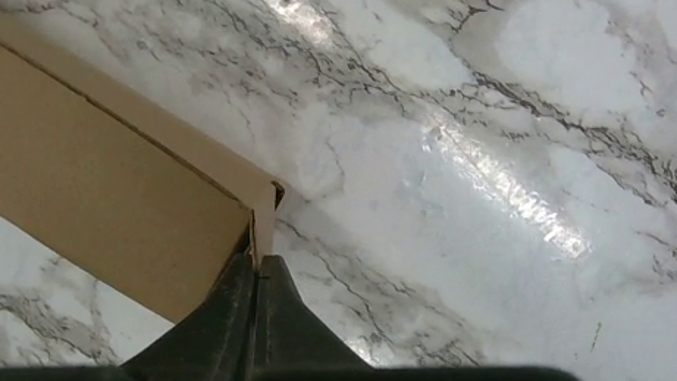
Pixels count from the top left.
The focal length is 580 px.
<question>I need to line up with the paper box near (0, 122). How far sideways?</question>
<answer>left by 3.1 inches</answer>
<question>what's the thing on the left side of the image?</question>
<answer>It's a brown cardboard box.</answer>
<question>With 3.8 inches more along my pointing direction, would I still be short of the paper box near (0, 122)? Yes or no?</question>
<answer>no</answer>
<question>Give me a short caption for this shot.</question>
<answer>Gripper at the corner of a cardboard box on a marbled surface.</answer>
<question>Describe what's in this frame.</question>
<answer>A wrist camera view shows dark gripper fingers at the corner of a brown cardboard box on a shiny white surface with grey marble veining.</answer>
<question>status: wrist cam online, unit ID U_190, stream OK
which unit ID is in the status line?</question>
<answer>The unit ID is U_190.</answer>
